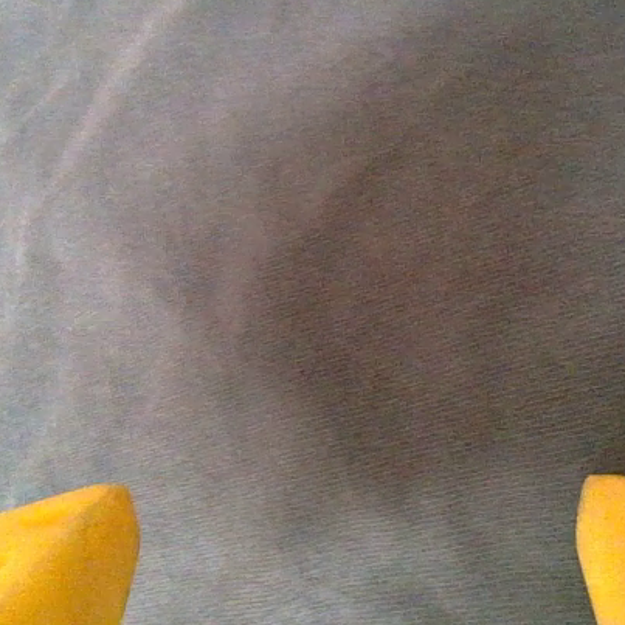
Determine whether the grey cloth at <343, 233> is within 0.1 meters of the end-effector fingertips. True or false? true
